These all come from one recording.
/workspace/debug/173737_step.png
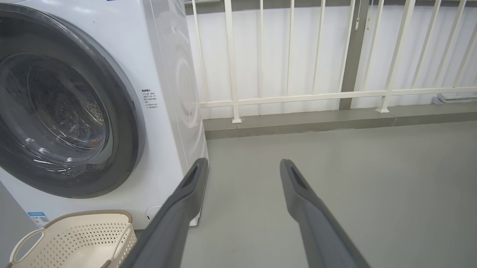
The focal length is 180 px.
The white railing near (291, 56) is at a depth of 1.202 meters.
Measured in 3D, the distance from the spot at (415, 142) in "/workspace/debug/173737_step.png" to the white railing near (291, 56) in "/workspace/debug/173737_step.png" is 0.902 meters.
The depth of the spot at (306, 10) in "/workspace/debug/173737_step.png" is 1.141 meters.
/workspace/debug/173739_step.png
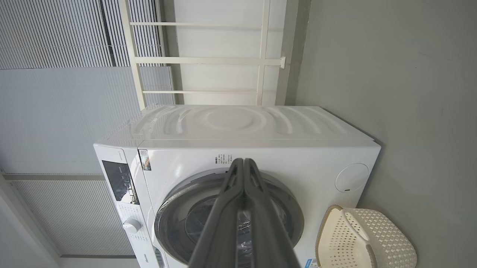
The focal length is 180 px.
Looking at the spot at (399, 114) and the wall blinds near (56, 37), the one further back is the wall blinds near (56, 37).
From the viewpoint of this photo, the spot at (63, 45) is 1.191 meters away.
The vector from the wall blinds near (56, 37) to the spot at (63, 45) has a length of 0.062 meters.
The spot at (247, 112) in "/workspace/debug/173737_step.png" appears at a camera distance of 1.458 meters.
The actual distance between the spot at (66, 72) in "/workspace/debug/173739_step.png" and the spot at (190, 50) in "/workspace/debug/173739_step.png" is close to 0.923 meters.
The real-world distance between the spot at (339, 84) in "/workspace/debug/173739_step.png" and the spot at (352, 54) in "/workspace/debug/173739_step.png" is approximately 0.124 meters.
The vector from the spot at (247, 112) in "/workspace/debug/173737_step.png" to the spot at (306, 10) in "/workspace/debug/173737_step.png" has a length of 0.775 meters.
